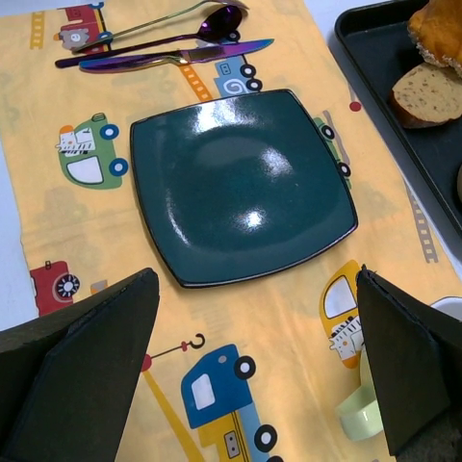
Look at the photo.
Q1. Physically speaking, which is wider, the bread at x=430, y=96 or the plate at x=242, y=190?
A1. The plate

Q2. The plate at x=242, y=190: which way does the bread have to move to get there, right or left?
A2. Left

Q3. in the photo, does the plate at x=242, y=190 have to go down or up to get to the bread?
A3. Up

